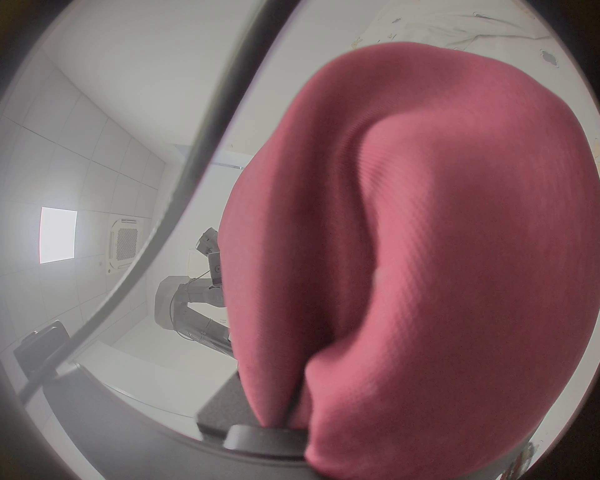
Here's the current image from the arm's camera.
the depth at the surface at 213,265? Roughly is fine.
About 22 centimeters.
